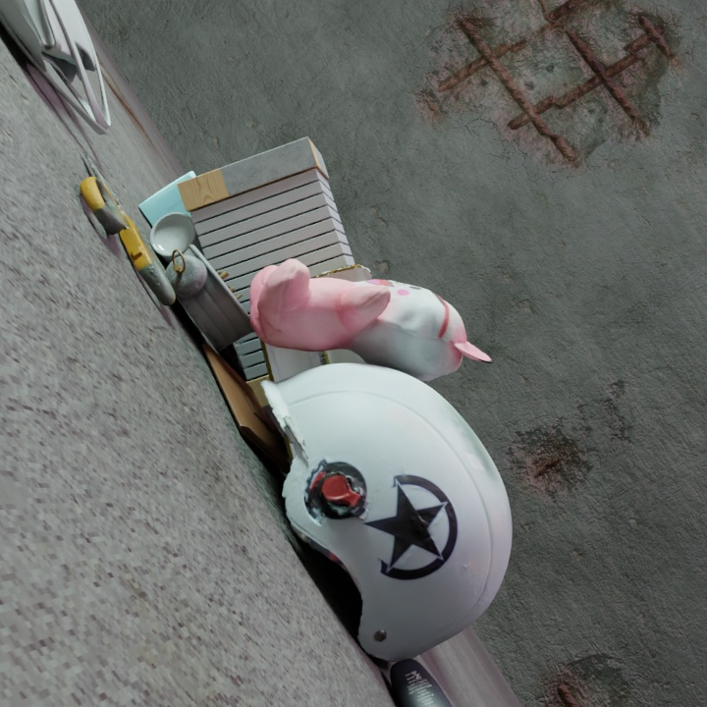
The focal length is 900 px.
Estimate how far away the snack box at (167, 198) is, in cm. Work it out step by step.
Edge pixels: (139, 210), (196, 175)
Actual size ≈ 8.6 cm
Size in the image = √((196 − 139)² + (210 − 175)²) = 67 px
Depth = focal length × actual size ÷ size in the image = 900 × 8.6 ÷ 67 = 115.5 cm
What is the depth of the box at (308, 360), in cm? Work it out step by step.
Edge pixels: (371, 274), (261, 413)
Actual size ≈ 17.9 cm
Size in the image = √((371 − 261)² + (413 − 274)²) = 177 px
Depth = focal length × actual size ÷ size in the image = 900 × 17.9 ÷ 177 = 91.0 cm
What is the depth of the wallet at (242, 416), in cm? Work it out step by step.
Edge pixels: (202, 343), (284, 474)
Actual size ≈ 14.1 cm
Size in the image = √((284 − 202)² + (474 − 343)²) = 155 px
Depth = focal length × actual size ÷ size in the image = 900 × 14.1 ÷ 155 = 81.9 cm
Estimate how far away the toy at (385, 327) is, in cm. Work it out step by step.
Edge pixels: (250, 304), (491, 359)
Actual size ≈ 22.5 cm
Size in the image = √((491 − 250)² + (359 − 304)²) = 247 px
Depth = focal length × actual size ÷ size in the image = 900 × 22.5 ÷ 247 = 82.0 cm
